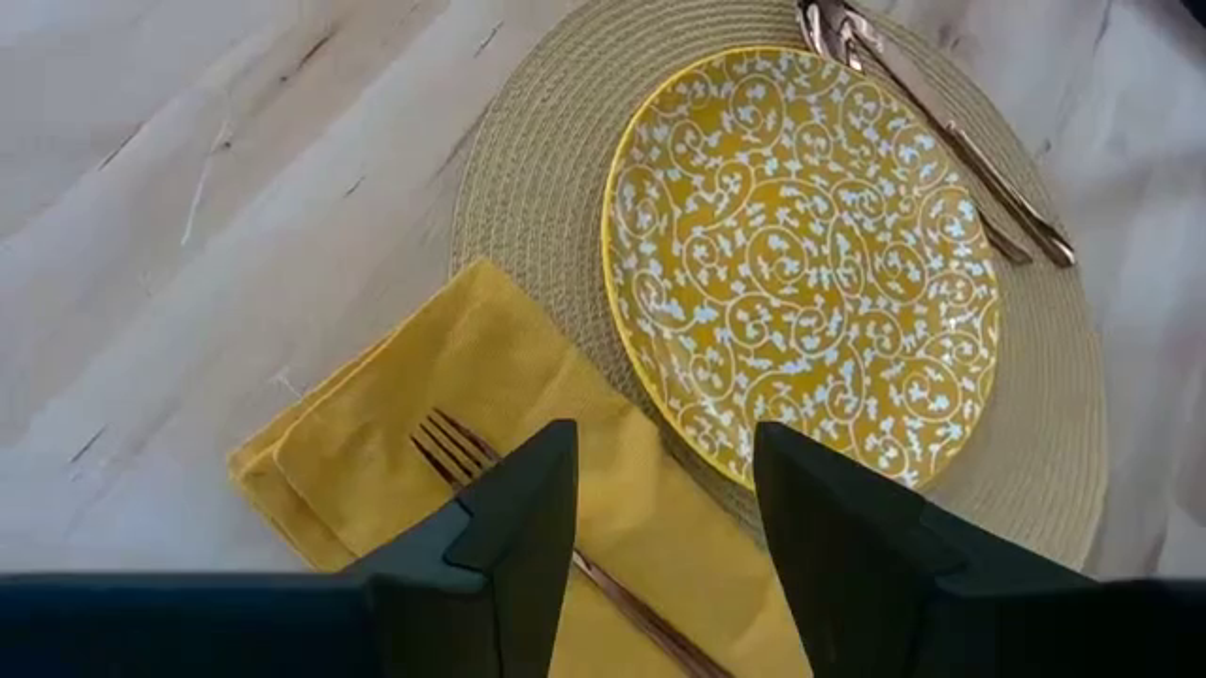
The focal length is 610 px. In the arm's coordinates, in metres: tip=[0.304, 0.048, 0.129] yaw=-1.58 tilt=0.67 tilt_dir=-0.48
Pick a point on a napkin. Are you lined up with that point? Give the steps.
Napkin: pixel (406, 473)
Where the gripper would land, going straight down: (511, 474)
Offset right in the image ≈ -0.040 m
Offset up in the image ≈ 0.000 m
Image right, in the arm's axes = (cos(yaw), sin(yaw)) = (cos(-1.58), sin(-1.58)) = (-0.009, -1.000)
Image up, in the arm's axes = (-sin(yaw), cos(yaw)) = (1.000, -0.009)
Move = offset right × image right + offset up × image up = -0.040 × (-0.009, -1.000) + 0.000 × (1.000, -0.009) = (0.000, 0.040) m
Target = tip + move = (0.304, 0.048) + (0.000, 0.040) = (0.304, 0.088) m
Length of the move = √(0.000² + 0.040²) = 0.040 m
Lined up (within 0.02 m)? 0.040 ≥ 0.02, so no
